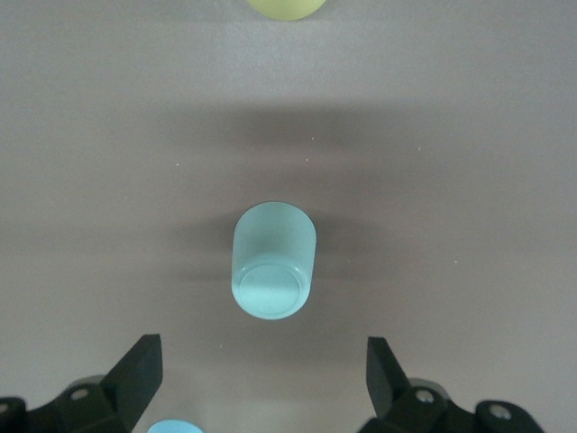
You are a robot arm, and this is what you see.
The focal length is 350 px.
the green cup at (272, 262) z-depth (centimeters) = 24.1
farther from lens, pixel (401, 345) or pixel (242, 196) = pixel (401, 345)
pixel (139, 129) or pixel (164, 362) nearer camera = pixel (139, 129)
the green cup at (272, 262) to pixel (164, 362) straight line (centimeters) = 23.1
